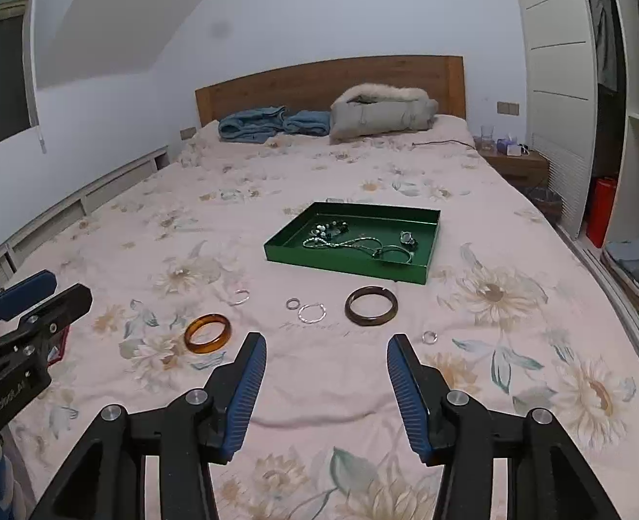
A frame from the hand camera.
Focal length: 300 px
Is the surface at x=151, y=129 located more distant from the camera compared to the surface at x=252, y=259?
Yes

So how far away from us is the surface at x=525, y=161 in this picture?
133 centimetres

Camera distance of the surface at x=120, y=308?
49 centimetres

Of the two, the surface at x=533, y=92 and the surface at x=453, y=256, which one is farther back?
The surface at x=533, y=92

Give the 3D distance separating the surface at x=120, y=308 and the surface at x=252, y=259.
29 centimetres

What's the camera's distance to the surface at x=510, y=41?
125 centimetres

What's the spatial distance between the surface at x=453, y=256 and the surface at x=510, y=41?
190 centimetres

